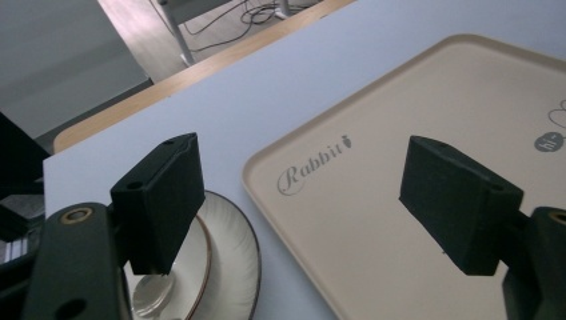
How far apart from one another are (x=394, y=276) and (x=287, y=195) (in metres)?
0.122

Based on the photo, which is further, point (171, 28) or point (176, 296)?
point (171, 28)

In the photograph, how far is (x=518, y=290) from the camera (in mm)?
68

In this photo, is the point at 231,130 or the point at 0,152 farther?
the point at 0,152

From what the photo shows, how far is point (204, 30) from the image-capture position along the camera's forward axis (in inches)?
93.43

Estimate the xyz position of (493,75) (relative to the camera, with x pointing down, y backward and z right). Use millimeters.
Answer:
(-105, -355, 259)

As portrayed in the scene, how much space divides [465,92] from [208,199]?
1.051ft

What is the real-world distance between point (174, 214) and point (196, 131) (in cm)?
32.8

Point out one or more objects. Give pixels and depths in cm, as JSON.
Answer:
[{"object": "tray", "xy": [373, 200], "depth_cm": 27.7}, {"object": "plate", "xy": [227, 256], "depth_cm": 25.8}]

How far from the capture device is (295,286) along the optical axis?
0.788 ft

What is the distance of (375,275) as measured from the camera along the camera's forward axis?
0.233 m

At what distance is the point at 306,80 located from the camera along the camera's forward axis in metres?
0.428

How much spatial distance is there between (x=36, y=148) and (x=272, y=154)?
1.296 meters

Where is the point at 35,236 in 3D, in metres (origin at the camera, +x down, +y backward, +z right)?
(0.320, -1.201, -1.035)

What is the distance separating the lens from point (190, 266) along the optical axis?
23.5 cm

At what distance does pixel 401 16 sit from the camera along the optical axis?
494 mm

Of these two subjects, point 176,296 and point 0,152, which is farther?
point 0,152

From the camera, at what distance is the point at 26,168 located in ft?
3.859
